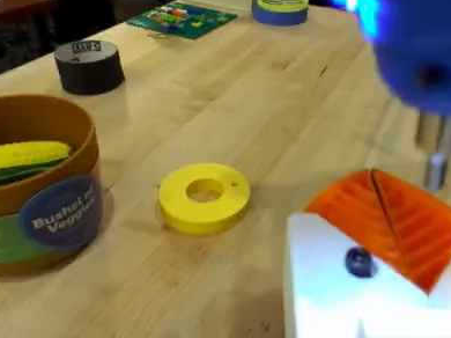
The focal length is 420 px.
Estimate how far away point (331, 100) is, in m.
0.611
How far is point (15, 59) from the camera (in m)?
2.800
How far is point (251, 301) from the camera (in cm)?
33.2
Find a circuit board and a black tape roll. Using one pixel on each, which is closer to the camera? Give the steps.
Circuit board: pixel (177, 19), depth ≈ 83.9 cm
Black tape roll: pixel (88, 58), depth ≈ 58.3 cm
Compare the depths: 58.3 < 83.9
Closer: black tape roll
